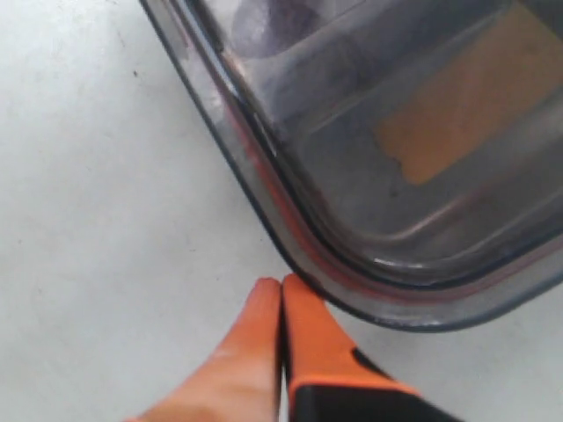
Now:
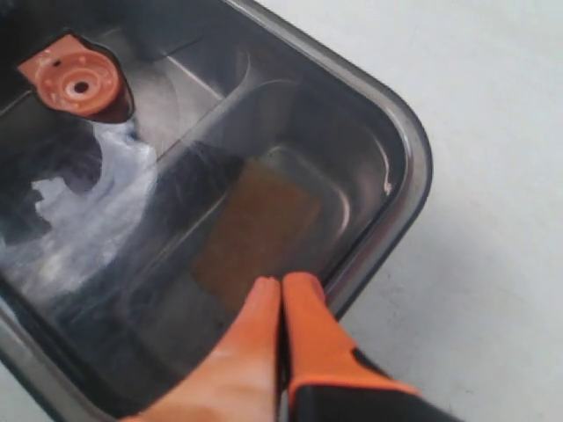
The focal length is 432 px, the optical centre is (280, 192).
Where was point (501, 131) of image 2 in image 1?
out of view
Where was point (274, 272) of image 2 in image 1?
[482, 157]
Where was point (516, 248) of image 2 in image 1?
out of view
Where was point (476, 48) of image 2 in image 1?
out of view
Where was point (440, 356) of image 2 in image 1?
out of view
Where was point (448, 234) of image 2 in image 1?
out of view
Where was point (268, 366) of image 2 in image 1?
on the gripper
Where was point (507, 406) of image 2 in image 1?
out of view
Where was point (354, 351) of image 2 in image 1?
on the gripper
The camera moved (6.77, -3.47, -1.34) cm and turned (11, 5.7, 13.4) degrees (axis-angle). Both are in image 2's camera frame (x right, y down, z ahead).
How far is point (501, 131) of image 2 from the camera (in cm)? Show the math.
Same point in image 1: out of view, so can't triangulate
Depth by eye ≈ 25.4 cm
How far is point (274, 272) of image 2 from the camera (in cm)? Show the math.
Same point in image 1: (482, 157)
Lens distortion: small
With the camera's turn undone = (482, 157) rotated by (-11, -5.7, -13.4) degrees = (428, 200)
Disparity in x = 428 - 274 = 154 px
Pixels from centre = 428 - 280 = 148 px
Depth = (focal length × move right - pixels from centre × move ahead) / disparity = (432 × 6.77 - 148 × (-1.34)) / 154 = (2924.64 - (-198.32)) / 154 = 3122.96 / 154 = 20.3 cm
